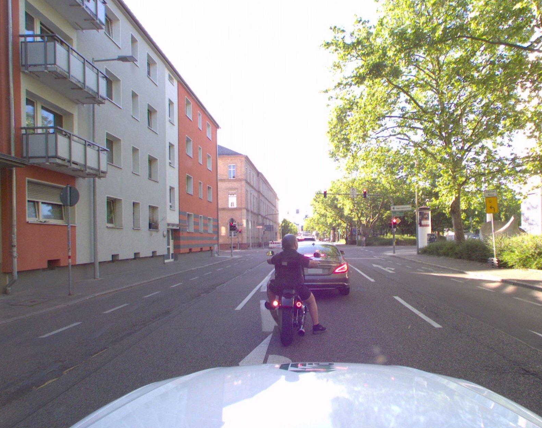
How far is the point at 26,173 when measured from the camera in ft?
36.3

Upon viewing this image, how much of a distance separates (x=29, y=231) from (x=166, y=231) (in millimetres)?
9782

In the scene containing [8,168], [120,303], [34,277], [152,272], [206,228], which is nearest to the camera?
[120,303]

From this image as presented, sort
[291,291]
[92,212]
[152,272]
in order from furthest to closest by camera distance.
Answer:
[152,272] > [92,212] > [291,291]

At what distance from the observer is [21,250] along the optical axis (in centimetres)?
1070

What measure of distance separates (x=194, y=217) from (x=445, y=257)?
17933 mm

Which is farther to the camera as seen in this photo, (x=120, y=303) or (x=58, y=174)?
(x=58, y=174)

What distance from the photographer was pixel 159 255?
20.0 m

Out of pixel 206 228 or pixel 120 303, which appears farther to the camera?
pixel 206 228

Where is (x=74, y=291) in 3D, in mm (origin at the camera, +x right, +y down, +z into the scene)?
(-5932, 2357, 10656)

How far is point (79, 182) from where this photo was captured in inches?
528

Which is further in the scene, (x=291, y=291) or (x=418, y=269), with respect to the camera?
(x=418, y=269)

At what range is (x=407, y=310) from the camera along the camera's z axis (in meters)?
6.53

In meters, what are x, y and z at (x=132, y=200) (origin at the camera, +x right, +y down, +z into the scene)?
(-6.67, -0.62, 17.07)

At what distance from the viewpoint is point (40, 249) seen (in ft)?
37.3

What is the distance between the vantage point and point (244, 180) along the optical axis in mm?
49591

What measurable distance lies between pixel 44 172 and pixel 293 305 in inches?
426

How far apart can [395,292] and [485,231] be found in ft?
38.1

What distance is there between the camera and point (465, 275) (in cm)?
1259

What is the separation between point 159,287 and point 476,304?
31.5 ft

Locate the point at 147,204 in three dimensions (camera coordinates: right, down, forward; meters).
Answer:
(-6.49, -0.46, 18.66)

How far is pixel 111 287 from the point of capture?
1162cm

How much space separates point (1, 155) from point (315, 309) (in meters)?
9.05
